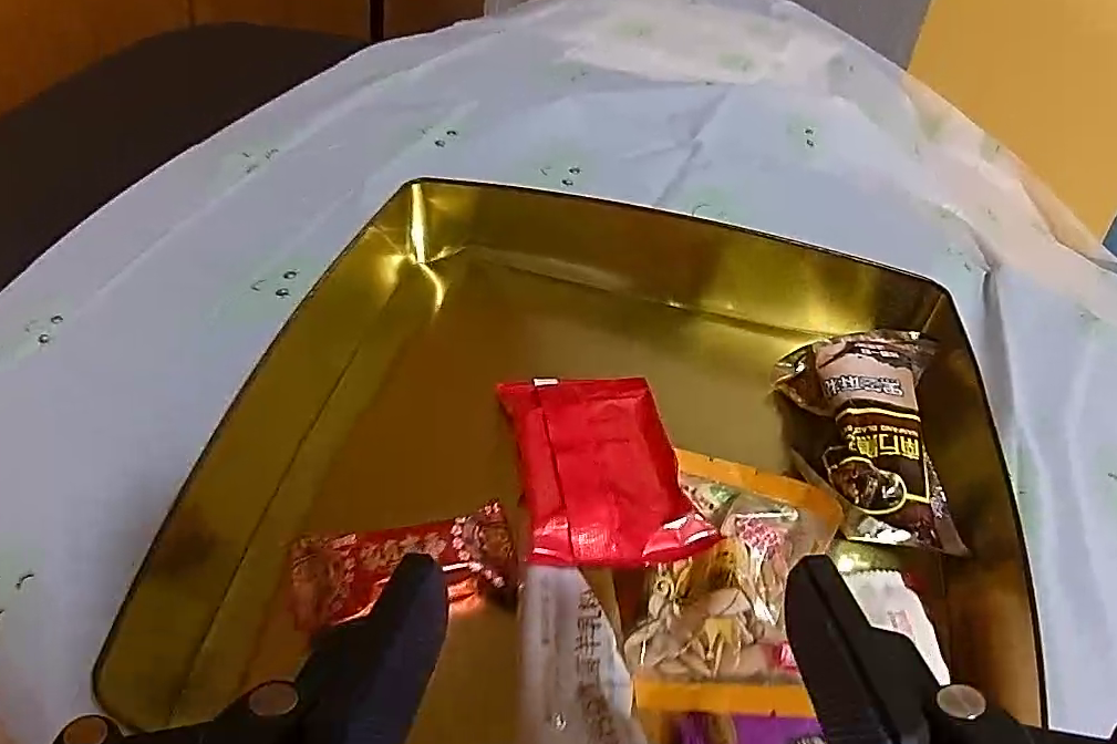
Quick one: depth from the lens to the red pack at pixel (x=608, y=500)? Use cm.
22 cm
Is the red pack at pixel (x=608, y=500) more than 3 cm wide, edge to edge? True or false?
true
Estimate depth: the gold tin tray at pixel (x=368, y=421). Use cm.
27 cm
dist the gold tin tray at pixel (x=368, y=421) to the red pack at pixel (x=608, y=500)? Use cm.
12 cm
